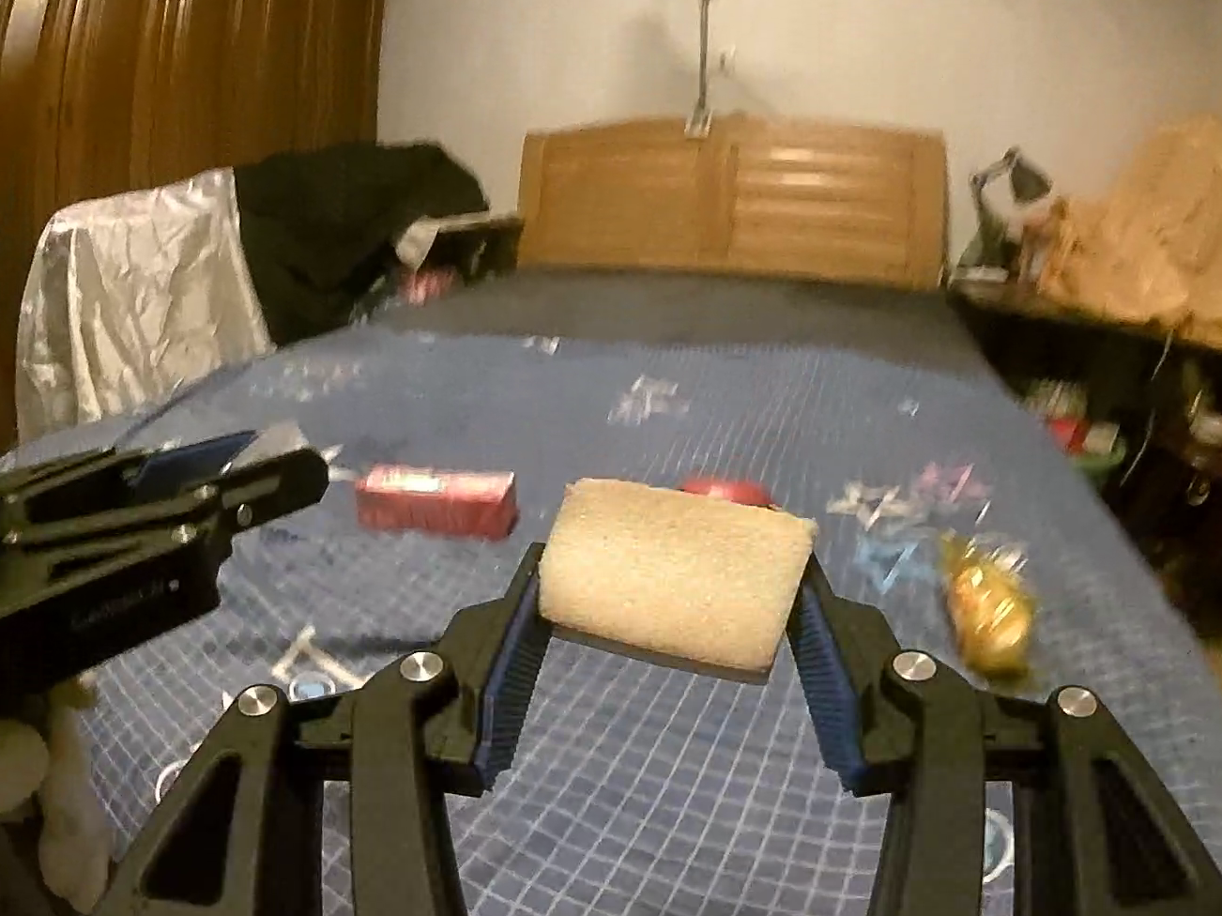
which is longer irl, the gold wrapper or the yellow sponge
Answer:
gold wrapper
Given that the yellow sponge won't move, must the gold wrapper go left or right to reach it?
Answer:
left
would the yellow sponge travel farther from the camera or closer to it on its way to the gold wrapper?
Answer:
farther
